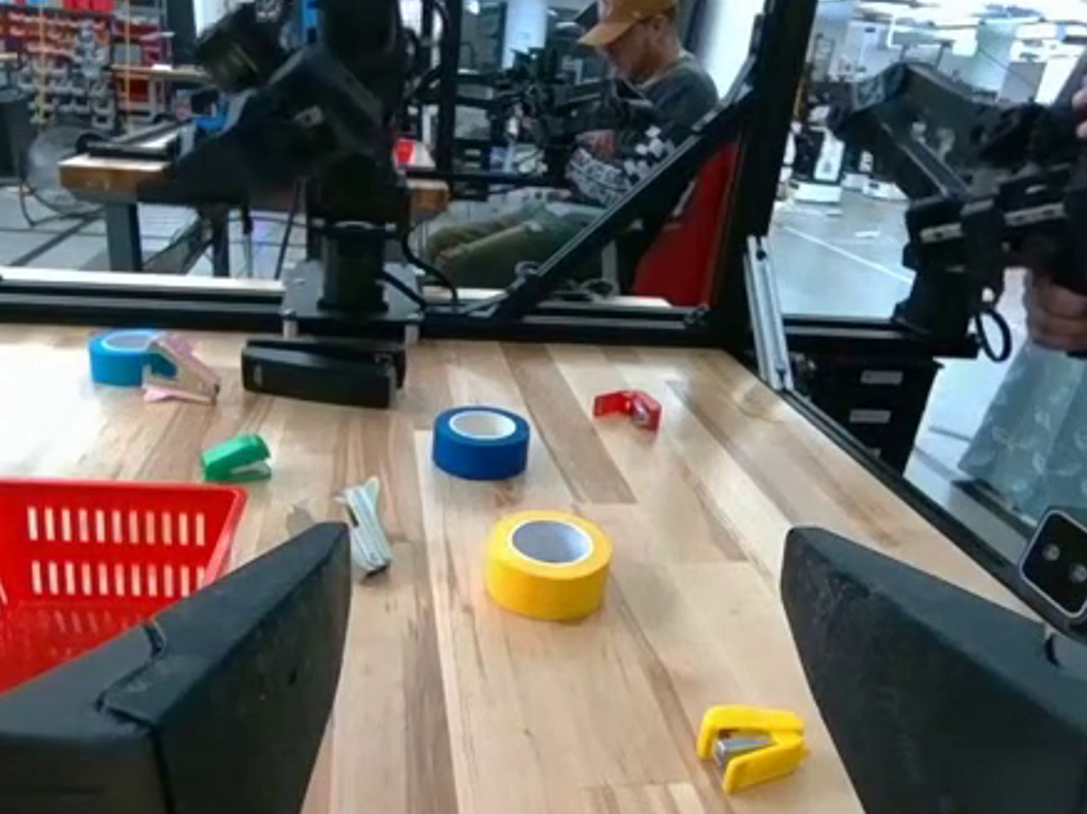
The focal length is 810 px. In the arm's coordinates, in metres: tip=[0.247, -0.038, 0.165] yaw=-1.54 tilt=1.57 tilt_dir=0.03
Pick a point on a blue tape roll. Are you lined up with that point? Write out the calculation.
Blue tape roll: pixel (481, 434)
Spot straight below the gripper: below the picture
Offset right in the picture ≈ -0.013 m
Offset up in the picture ≈ 0.396 m
Picture right, in the arm's axes = (cos(yaw), sin(yaw)) = (cos(-1.54), sin(-1.54)) = (0.031, -1.000)
Picture up, in the arm's axes = (-sin(yaw), cos(yaw)) = (1.000, 0.031)
Move = offset right * picture right + offset up * picture up = -0.013 * (0.031, -1.000) + 0.396 * (1.000, 0.031) = (0.396, 0.025) m
Goal = tip + move = (0.247, -0.038) + (0.396, 0.025) = (0.643, -0.013) m
Length of the move = sqrt(0.396^2 + 0.025^2) = 0.397 m
Lined up (within 0.02 m)? 0.397 >= 0.02, so no
